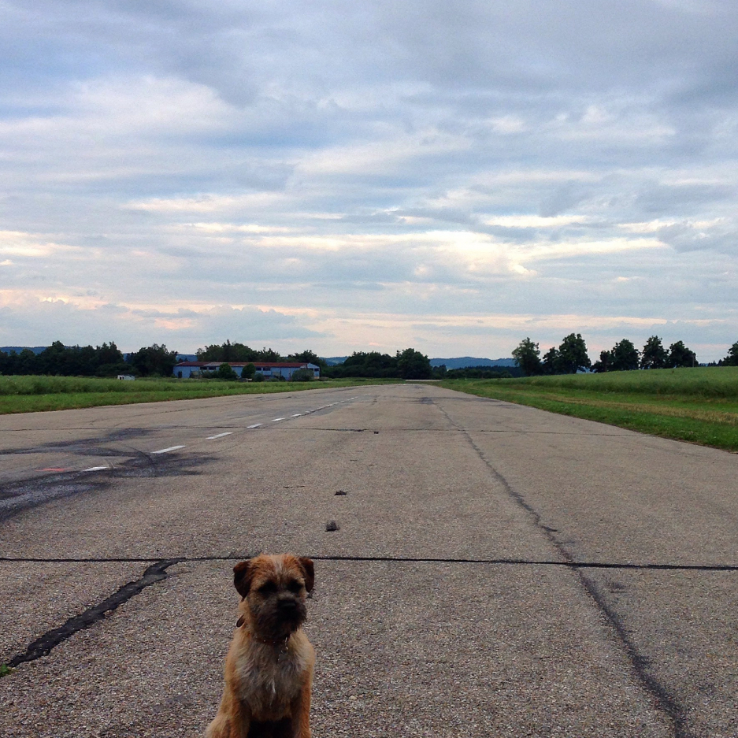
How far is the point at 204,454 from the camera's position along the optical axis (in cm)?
1462

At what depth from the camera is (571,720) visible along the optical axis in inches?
146

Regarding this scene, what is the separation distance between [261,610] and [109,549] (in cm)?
424

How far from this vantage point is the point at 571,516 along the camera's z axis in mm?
9146

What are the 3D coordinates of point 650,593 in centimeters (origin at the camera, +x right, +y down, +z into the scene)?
(206, 164, 599)

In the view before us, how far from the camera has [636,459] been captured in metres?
15.7

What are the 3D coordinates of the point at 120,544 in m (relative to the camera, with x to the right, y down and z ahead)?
(-2.14, 1.52, 7.08)

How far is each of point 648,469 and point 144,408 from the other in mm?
22826

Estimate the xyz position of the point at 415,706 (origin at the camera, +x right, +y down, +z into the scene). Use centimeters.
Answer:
(22, 157, 379)

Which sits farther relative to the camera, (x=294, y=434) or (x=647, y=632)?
(x=294, y=434)

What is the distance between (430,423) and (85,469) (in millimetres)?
14022

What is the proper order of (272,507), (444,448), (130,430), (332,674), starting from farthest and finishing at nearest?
(130,430)
(444,448)
(272,507)
(332,674)

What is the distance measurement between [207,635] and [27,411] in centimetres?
2603

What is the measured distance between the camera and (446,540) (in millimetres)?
7622

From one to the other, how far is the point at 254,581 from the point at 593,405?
42801 millimetres

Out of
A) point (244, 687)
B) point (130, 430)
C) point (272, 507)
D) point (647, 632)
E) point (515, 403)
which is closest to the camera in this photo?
point (244, 687)

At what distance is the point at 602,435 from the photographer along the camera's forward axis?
72.0ft

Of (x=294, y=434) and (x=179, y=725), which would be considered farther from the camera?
(x=294, y=434)

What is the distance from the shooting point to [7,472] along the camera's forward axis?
11.7m

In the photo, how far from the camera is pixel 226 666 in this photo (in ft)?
10.5

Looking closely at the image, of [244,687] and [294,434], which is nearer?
[244,687]

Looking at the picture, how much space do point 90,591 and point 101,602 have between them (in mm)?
278

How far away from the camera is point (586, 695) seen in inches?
157
